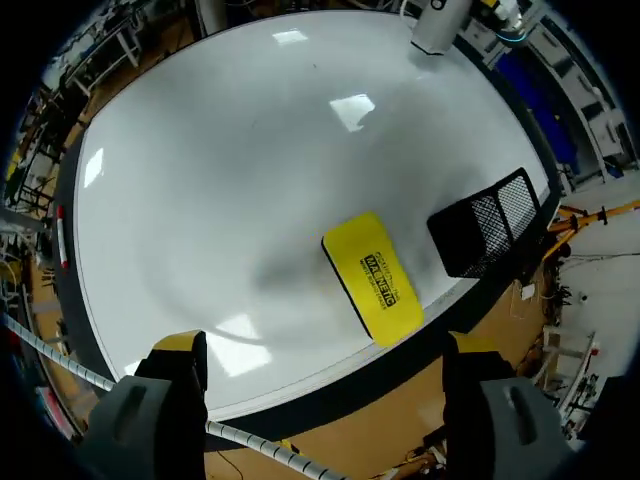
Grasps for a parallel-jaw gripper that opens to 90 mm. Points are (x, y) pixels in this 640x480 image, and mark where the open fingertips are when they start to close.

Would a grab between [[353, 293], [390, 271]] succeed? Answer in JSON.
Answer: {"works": false, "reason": "too_narrow"}

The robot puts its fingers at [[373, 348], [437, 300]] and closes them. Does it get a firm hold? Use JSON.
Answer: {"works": false, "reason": "off_balance"}

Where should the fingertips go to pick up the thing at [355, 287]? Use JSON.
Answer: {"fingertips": [[336, 301], [403, 261]]}

